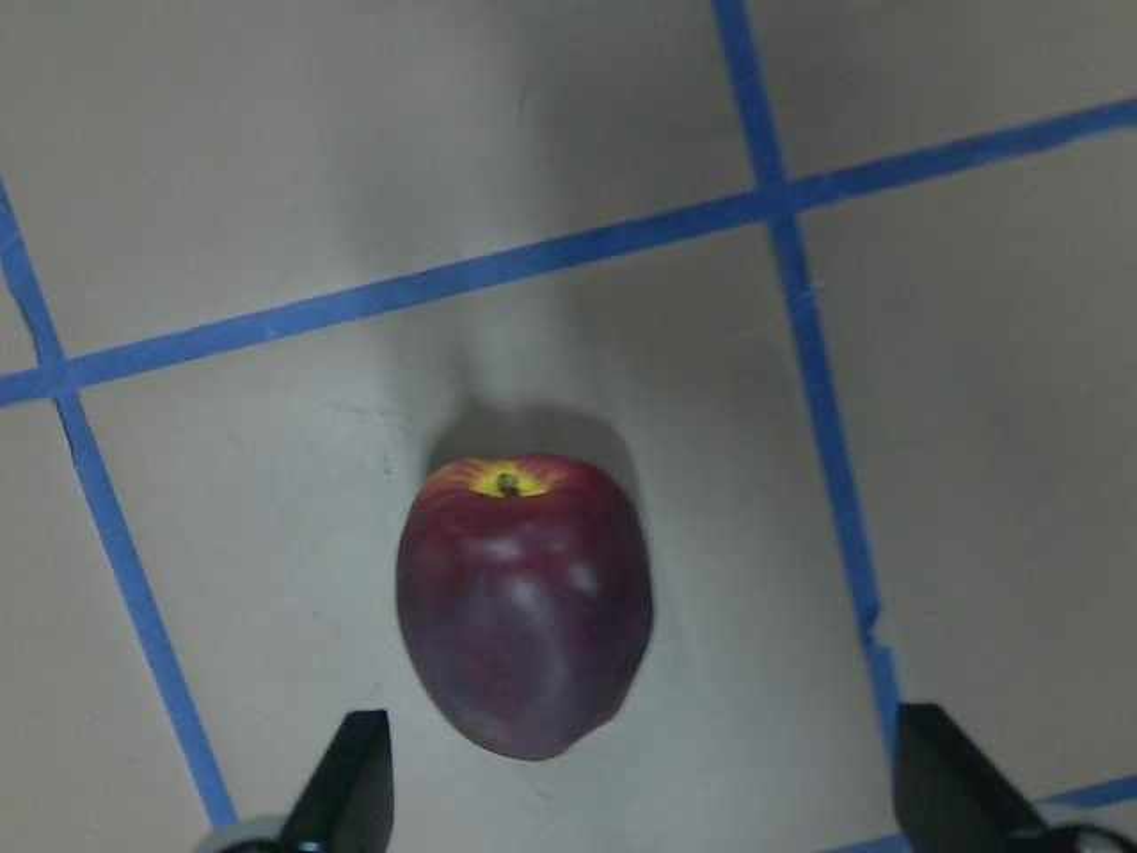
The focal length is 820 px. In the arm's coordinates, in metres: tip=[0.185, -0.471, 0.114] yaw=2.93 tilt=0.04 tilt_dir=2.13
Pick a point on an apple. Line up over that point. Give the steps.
Apple: at (524, 606)
Going straight down, the gripper lands at: (611, 597)
Gap right in the picture ≈ -0.024 m
Gap up in the picture ≈ -0.001 m
Picture right, in the arm's axes = (cos(yaw), sin(yaw)) = (cos(2.93), sin(2.93)) = (-0.978, 0.210)
Picture up, in the arm's axes = (-sin(yaw), cos(yaw)) = (-0.210, -0.978)
Move = gap right × picture right + gap up × picture up = -0.024 × (-0.978, 0.210) + (-0.001) × (-0.210, -0.978) = (0.024, -0.004) m
New position = tip + move = (0.185, -0.471) + (0.024, -0.004) = (0.209, -0.475) m
Length of the move = √(0.024² + (-0.004)²) = 0.024 m
Already lined up (within 0.02 m)? 0.024 ≥ 0.02, so no
